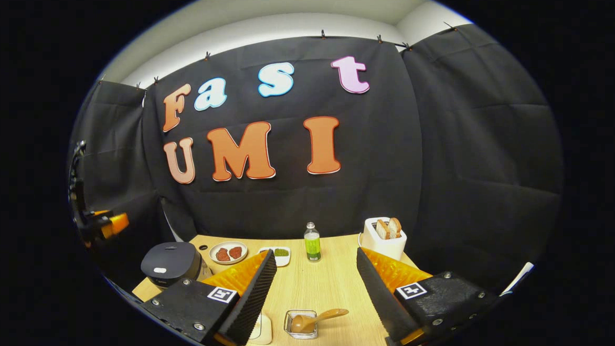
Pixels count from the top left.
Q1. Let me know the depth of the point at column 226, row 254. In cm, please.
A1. 66.2

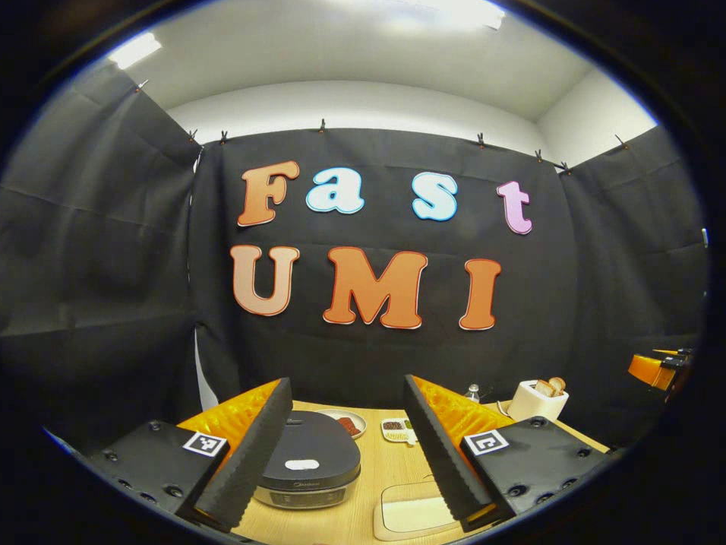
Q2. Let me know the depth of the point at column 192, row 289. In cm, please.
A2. 92.2

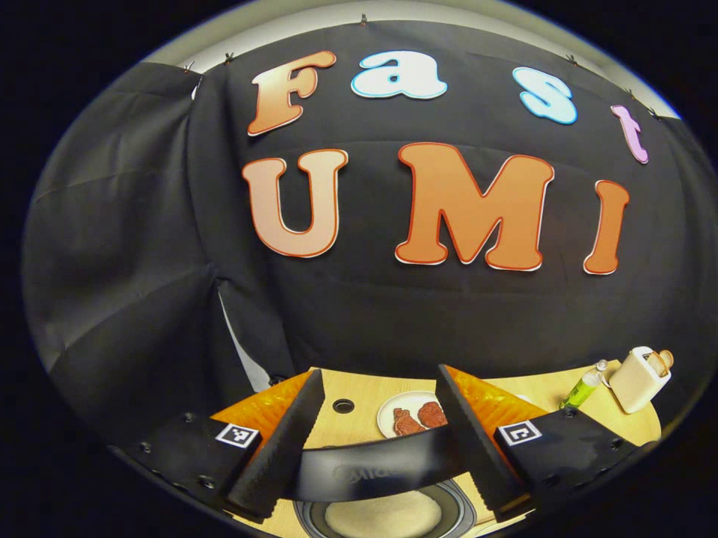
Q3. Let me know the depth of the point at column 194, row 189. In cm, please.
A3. 62.7

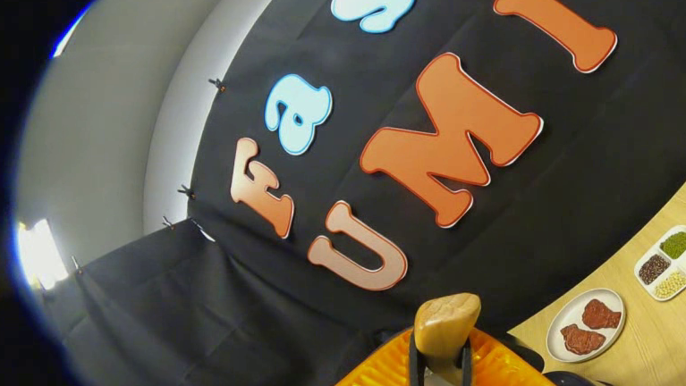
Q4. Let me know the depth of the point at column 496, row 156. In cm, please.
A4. 56.1

